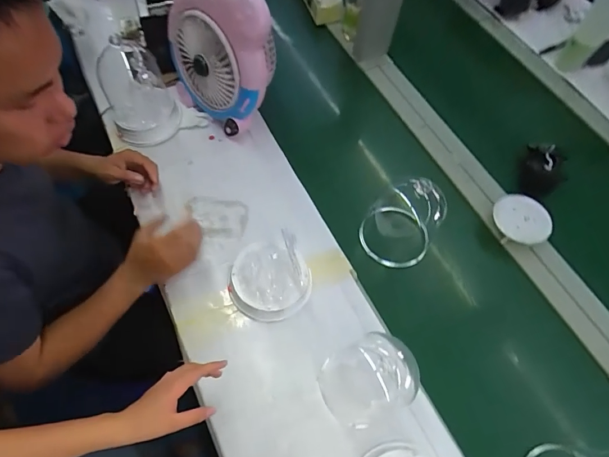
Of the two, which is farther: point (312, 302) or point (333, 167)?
point (333, 167)

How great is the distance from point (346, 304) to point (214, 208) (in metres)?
0.325

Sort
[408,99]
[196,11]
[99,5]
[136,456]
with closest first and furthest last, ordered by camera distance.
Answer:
[136,456], [196,11], [408,99], [99,5]

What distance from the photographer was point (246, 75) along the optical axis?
79.5 cm

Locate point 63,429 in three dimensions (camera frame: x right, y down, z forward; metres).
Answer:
(-0.273, 0.227, 0.401)

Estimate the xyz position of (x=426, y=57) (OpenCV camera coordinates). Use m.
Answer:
(0.310, -0.440, 1.115)

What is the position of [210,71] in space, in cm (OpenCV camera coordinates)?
(-19.7, -31.9, 82.6)

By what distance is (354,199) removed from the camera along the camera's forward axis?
1.585m

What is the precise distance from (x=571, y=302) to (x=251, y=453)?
0.635 meters

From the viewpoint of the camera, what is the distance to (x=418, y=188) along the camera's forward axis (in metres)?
0.657

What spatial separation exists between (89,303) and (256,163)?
453mm

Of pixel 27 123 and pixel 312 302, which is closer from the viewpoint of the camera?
pixel 27 123

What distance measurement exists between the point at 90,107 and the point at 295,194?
29.28 inches

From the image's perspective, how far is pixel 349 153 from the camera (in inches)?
57.24

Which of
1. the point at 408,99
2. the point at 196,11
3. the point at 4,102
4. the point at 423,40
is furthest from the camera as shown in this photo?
the point at 423,40

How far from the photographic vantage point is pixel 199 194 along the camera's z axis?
0.887 meters

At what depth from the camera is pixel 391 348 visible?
57.5 cm

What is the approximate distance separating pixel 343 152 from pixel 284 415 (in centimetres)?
102.1

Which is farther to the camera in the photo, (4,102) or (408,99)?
(408,99)

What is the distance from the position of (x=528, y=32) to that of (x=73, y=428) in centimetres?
137.0

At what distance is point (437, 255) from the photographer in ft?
2.613

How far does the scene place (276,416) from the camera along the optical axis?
24.47 inches

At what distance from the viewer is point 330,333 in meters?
0.675
